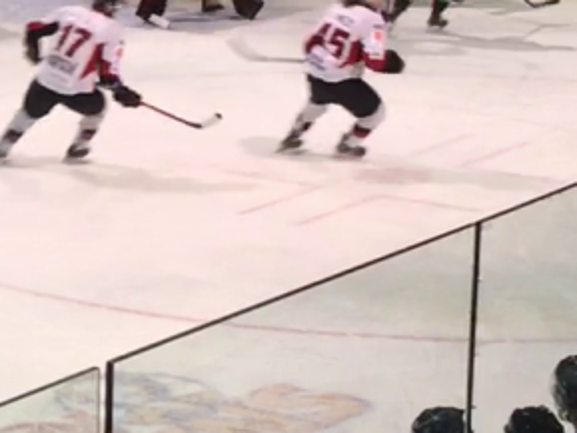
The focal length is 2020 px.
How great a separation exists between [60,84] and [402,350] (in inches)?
280

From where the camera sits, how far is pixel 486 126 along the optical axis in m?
11.8

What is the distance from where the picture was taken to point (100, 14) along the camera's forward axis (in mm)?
10218

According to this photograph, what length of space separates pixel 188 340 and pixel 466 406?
0.66 m

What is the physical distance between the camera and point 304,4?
16526 mm

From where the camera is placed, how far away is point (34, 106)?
10.4 meters

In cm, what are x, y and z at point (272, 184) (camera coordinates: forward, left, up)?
(1031, 8, 16)

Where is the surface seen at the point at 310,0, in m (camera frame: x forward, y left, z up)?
(16.72, -0.18, 1.77)

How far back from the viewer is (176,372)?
299 centimetres

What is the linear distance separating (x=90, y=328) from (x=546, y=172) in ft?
11.8

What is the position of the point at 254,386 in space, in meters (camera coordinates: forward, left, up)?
(3.10, 0.05, -0.26)

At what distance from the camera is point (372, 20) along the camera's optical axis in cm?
1039

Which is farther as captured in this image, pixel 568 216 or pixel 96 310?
pixel 96 310

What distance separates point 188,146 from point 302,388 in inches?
317

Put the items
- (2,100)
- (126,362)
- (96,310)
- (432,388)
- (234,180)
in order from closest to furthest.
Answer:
(126,362) → (432,388) → (96,310) → (234,180) → (2,100)

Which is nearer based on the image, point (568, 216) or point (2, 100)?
point (568, 216)

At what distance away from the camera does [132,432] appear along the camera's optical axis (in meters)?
2.99

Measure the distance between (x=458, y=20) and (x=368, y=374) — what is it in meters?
12.6

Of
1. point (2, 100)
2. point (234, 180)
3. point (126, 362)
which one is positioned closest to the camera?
point (126, 362)

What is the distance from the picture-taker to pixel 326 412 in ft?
10.9

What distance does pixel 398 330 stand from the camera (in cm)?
328

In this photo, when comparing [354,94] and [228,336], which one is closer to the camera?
[228,336]

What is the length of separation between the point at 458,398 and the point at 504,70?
33.7ft
